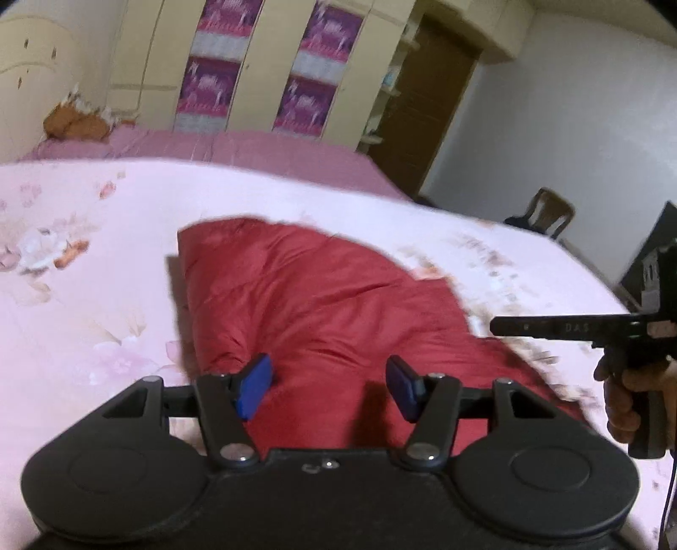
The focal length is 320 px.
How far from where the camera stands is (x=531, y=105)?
7.053 feet

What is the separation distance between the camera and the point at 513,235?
79.2 cm

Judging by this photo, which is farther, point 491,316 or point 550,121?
point 550,121

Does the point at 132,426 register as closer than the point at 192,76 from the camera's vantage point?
Yes

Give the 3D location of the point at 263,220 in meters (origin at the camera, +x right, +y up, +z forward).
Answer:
(-0.052, 0.051, 0.229)

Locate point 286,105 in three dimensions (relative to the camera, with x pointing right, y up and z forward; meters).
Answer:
(-0.352, 1.398, 2.087)

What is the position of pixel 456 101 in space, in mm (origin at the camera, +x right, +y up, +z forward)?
(1432, 2148, 2934)

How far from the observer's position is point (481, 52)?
2504 mm

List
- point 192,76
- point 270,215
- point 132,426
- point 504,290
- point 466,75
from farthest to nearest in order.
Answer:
1. point 466,75
2. point 192,76
3. point 504,290
4. point 270,215
5. point 132,426

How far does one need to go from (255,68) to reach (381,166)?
1.848 m

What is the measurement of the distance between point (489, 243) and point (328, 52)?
2.119 metres

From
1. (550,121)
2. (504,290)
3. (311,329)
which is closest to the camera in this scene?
(311,329)

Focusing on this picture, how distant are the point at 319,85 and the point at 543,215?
2.133 metres

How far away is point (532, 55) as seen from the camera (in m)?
1.958

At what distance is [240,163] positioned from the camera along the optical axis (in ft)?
4.022

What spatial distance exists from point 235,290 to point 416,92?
3436mm

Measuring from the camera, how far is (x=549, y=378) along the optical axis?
12.66 inches

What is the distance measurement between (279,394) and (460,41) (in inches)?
150.04

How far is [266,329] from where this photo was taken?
16.5 centimetres

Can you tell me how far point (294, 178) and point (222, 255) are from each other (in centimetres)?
113.4

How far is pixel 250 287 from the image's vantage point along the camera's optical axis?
0.186m

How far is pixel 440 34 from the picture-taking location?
2.301 m

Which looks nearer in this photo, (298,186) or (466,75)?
(298,186)
